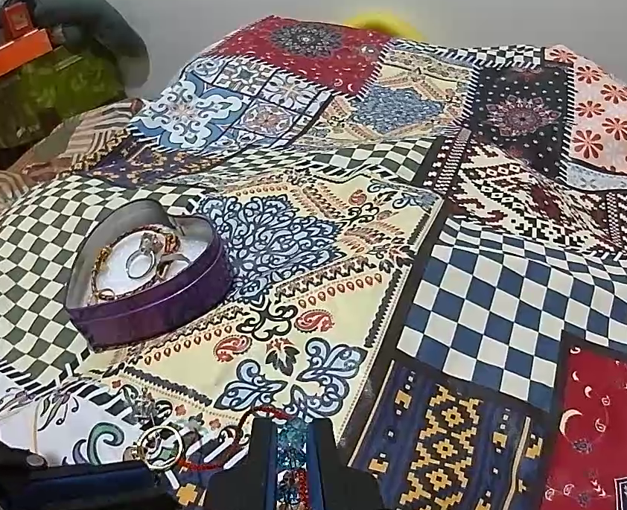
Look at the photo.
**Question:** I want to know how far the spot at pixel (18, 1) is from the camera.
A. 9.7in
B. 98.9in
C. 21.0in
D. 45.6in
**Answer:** D.

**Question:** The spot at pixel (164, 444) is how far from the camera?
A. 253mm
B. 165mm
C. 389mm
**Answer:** B.

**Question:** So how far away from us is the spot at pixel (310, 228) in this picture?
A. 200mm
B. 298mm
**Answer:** B.

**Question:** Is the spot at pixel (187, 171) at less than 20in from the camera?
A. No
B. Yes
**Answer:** B.

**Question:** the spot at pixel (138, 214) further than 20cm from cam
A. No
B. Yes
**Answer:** B.

